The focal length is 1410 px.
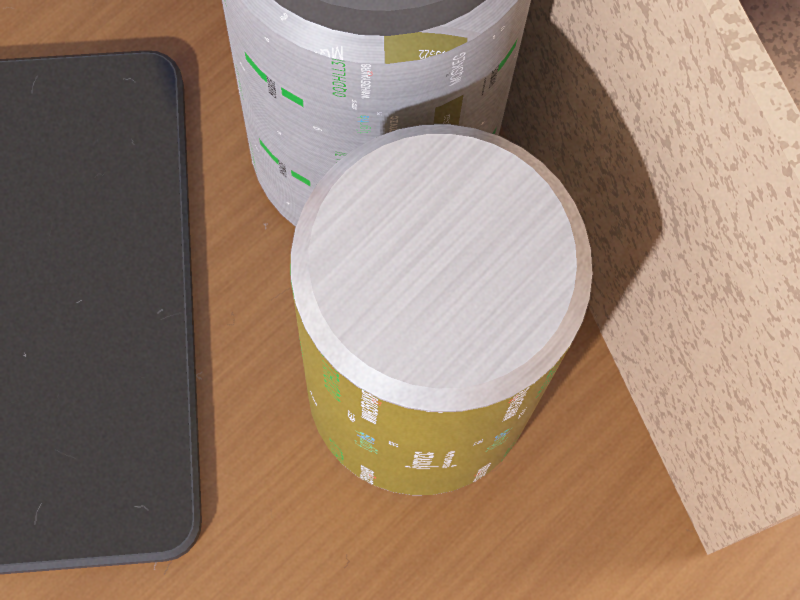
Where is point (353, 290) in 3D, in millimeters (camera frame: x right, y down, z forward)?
(-10, -2, 301)

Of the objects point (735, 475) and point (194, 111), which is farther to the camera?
point (194, 111)

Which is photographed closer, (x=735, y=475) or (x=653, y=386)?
(x=735, y=475)

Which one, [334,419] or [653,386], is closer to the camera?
[334,419]

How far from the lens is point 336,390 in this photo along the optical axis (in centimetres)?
31.9

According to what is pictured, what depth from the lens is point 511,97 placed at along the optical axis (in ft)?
1.385

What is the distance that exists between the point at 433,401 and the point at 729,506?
11.5 centimetres

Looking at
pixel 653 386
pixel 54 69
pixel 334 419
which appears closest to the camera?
pixel 334 419

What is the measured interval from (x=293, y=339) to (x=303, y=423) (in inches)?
1.02

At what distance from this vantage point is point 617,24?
1.038 feet

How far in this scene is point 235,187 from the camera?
0.437m

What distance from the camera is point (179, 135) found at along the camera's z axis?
1.420 feet

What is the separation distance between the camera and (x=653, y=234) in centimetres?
34.7

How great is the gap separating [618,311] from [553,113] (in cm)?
6.0

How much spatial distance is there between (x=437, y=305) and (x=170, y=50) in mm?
189

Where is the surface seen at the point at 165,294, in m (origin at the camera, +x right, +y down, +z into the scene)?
(-0.070, -0.002, 0.418)

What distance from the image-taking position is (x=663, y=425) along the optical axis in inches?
15.79

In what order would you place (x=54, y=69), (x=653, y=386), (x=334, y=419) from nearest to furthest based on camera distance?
(x=334, y=419) < (x=653, y=386) < (x=54, y=69)

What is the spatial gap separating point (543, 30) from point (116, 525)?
0.181 meters

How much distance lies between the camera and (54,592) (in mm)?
400

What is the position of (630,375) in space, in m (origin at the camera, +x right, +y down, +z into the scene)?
(0.068, 0.022, 0.414)

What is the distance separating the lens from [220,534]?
406 mm

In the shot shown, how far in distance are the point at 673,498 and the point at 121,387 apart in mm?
165
